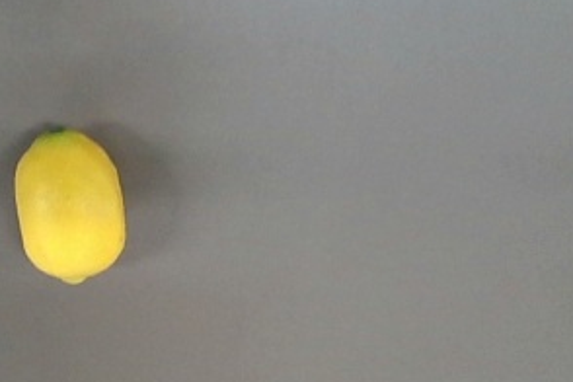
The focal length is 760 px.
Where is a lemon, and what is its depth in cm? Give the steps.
Location: (67, 191)
Opposite edges: (70, 129), (70, 283)
Size in pixels = 283 − 129 = 154 px
Physical size ≈ 8.8 cm
Depth = focal length × physical size / size in pixels = 760 × 8.8 / 154 = 43.4 cm
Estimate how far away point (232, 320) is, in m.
0.492
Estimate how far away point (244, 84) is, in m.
0.445
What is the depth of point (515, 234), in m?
0.476
